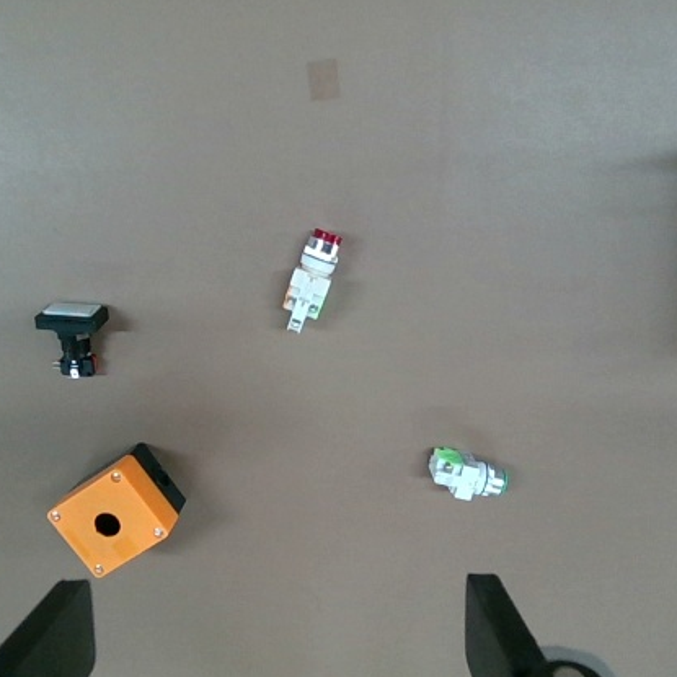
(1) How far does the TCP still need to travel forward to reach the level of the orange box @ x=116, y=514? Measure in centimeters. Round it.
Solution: about 34 centimeters
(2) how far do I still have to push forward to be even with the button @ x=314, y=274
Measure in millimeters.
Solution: about 341 millimeters
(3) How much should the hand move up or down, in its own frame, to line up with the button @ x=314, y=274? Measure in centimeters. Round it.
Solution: up 9 centimeters
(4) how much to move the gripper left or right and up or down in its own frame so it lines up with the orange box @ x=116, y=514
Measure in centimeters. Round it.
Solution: left 16 centimeters, then down 10 centimeters
